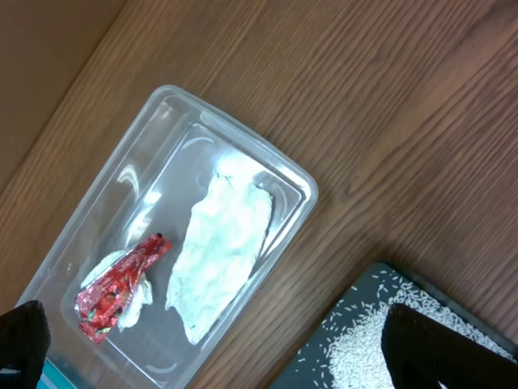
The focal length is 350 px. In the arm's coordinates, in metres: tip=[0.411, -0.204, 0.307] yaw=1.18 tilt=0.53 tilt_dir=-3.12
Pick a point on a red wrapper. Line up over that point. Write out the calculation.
Red wrapper: at (103, 300)
Where the gripper would land: (277, 238)
Gap right in the picture ≈ -0.195 m
Gap up in the picture ≈ -0.073 m
Picture right, in the arm's axes = (cos(yaw), sin(yaw)) = (cos(1.18), sin(1.18)) = (0.381, 0.925)
Picture up, in the arm's axes = (-sin(yaw), cos(yaw)) = (-0.925, 0.381)
Move = gap right × picture right + gap up × picture up = -0.195 × (0.381, 0.925) + (-0.073) × (-0.925, 0.381) = (-0.007, -0.208) m
New position = tip + move = (0.411, -0.204) + (-0.007, -0.208) = (0.404, -0.412) m
Distance to move = √((-0.007)² + (-0.208)²) = 0.208 m
Lined up before moving (within 0.02 m)? 0.208 ≥ 0.02, so no
